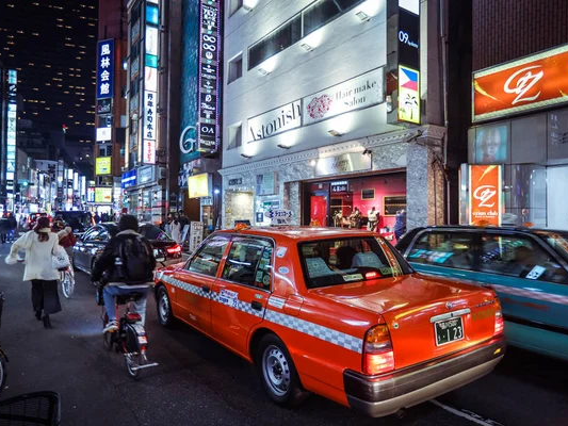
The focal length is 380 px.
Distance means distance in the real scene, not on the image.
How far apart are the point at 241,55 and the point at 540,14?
1345 centimetres

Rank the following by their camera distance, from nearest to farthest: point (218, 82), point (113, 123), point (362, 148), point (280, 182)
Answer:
point (362, 148)
point (280, 182)
point (218, 82)
point (113, 123)

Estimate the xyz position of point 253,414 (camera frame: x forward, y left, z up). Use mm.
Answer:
(3437, 286, -1848)

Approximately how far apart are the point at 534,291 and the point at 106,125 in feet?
160

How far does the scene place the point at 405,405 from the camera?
9.39 ft

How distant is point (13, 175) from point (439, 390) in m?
56.6

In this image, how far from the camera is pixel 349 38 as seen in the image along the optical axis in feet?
42.6

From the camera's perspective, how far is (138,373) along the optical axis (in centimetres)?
422

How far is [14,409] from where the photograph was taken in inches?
73.0

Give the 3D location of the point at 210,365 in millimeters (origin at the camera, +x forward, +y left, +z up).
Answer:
(4554, 899, -1862)

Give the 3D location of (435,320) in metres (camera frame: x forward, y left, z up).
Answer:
(3.10, -1.22, -0.87)

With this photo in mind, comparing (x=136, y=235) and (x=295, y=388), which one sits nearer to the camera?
(x=295, y=388)

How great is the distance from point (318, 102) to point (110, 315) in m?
11.4

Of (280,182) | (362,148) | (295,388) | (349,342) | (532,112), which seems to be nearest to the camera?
(349,342)

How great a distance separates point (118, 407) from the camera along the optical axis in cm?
356

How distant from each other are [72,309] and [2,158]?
4981 centimetres

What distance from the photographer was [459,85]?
1142 cm

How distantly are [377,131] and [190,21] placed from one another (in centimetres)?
2040

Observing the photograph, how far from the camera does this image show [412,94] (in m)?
10.2

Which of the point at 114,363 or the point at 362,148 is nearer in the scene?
the point at 114,363

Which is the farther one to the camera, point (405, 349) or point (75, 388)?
point (75, 388)

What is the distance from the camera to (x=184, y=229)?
18.9 m

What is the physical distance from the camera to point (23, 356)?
4.79m
